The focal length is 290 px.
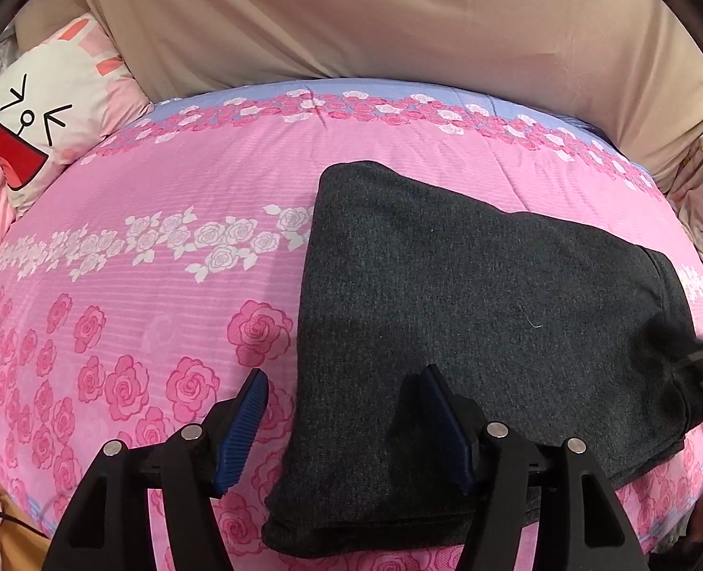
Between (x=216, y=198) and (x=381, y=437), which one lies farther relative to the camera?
(x=216, y=198)

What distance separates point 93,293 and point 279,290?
0.161 metres

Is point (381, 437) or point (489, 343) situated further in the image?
point (489, 343)

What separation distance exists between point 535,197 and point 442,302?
20.8 cm

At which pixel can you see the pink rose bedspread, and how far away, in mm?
[154, 267], 181 mm

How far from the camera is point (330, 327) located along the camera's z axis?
127 mm

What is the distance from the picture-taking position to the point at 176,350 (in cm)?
14.5

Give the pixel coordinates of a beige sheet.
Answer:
(390, 31)

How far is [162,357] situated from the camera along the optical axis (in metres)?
0.141

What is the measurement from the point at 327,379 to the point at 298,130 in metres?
0.292

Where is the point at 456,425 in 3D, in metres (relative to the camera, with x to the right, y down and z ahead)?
(0.031, 0.041, 0.076)

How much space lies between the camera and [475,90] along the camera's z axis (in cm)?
42.8

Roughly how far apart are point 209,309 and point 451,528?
0.168 meters

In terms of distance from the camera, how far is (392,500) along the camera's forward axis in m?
0.082

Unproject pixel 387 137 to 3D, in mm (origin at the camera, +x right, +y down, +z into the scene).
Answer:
(40, -164, 296)

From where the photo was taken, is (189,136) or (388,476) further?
(189,136)

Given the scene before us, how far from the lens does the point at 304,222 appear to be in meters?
0.208

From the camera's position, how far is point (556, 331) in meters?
0.129

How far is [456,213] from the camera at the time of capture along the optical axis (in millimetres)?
171
